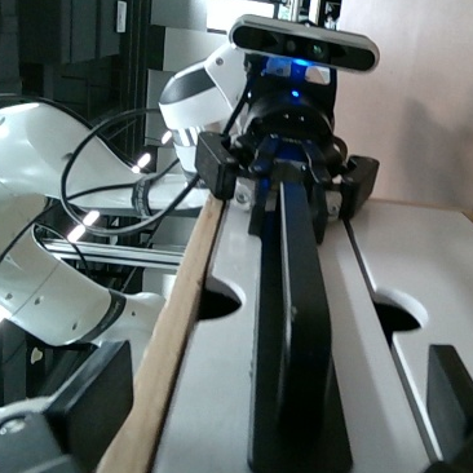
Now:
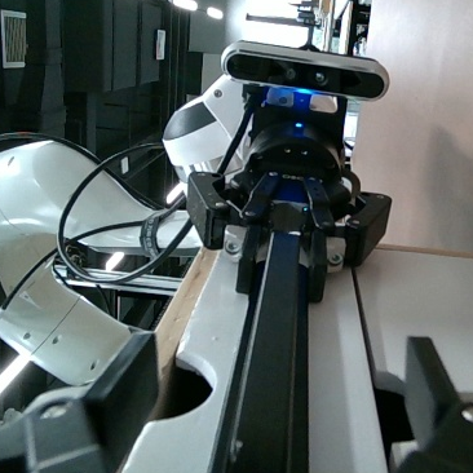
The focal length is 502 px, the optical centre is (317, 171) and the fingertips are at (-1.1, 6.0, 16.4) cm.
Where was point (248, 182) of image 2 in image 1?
[252, 143]
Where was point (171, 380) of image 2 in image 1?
[200, 302]
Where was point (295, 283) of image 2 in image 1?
[307, 225]
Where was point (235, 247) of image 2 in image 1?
[245, 197]
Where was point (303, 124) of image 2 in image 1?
[298, 93]
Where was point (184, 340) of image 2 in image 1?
[211, 267]
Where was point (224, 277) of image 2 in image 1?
[234, 223]
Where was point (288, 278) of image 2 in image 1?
[301, 221]
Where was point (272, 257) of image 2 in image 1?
[285, 199]
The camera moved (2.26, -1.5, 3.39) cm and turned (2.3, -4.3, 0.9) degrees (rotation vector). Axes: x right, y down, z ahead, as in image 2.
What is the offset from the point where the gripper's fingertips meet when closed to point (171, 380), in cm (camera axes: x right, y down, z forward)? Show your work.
Same point in image 1: (200, 302)
Lens distortion: small
Without the rotation = (200, 302) rotated by (-2.3, 4.3, -0.9) degrees = (240, 323)
Parallax in x = 240 - 171 = 69 px
Pixels from centre = 240 - 317 = -77 px
Depth = (focal length * move right - pixels from centre * move ahead) / parallax = (502 * 2.26 - (-77) * 3.39) / 69 = (1134.52 - (-261.03)) / 69 = 1395.55 / 69 = 20.2 cm
Right of the camera = (x - centre x) * depth / focal length = (171 - 317) * 20.2 / 502 = -5.9 cm
Down from the camera = (y - centre y) * depth / focal length = (380 - 171) * 20.2 / 502 = 8.4 cm
Offset = (right, down, depth) - fingertips = (-5.9, 8.4, 20.2) - (-1.1, 6.0, 16.4) = (-4.8, 2.4, 3.8) cm
Between the fingers? no
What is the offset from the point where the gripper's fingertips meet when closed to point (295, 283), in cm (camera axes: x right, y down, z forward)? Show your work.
Same point in image 1: (307, 225)
Lens distortion: small
Without the rotation = (307, 225) rotated by (-2.3, 4.3, -0.9) degrees = (346, 245)
Parallax in x = 346 - 295 = 51 px
Pixels from centre = 346 - 317 = 29 px
Depth = (focal length * move right - pixels from centre * move ahead) / parallax = (502 * 2.26 - 29 * 3.39) / 51 = (1134.52 - 98.31) / 51 = 1036.21 / 51 = 20.3 cm
Right of the camera = (x - centre x) * depth / focal length = (295 - 317) * 20.3 / 502 = -0.9 cm
Down from the camera = (y - centre y) * depth / focal length = (283 - 171) * 20.3 / 502 = 4.5 cm
Offset = (right, down, depth) - fingertips = (-0.9, 4.5, 20.3) - (-1.1, 6.0, 16.4) = (0.2, -1.5, 3.9) cm
Between the fingers? no
